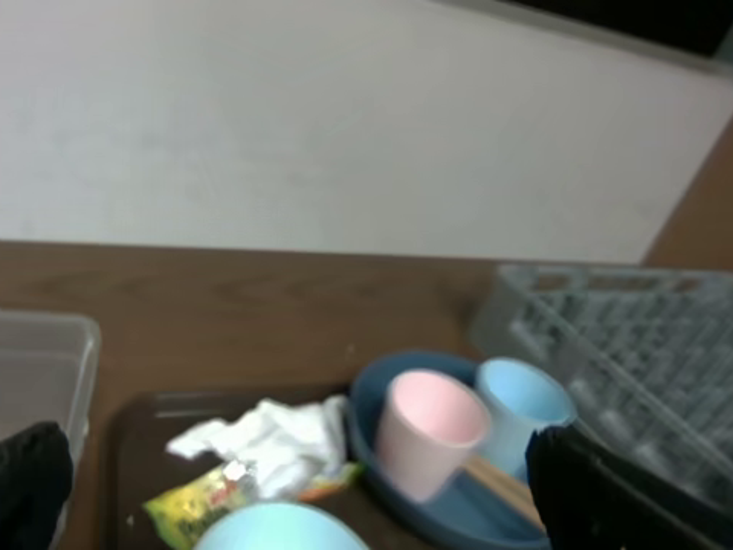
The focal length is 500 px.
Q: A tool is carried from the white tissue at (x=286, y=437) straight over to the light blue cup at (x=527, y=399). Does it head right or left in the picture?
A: right
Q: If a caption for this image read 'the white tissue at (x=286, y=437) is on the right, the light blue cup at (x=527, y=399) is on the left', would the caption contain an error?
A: yes
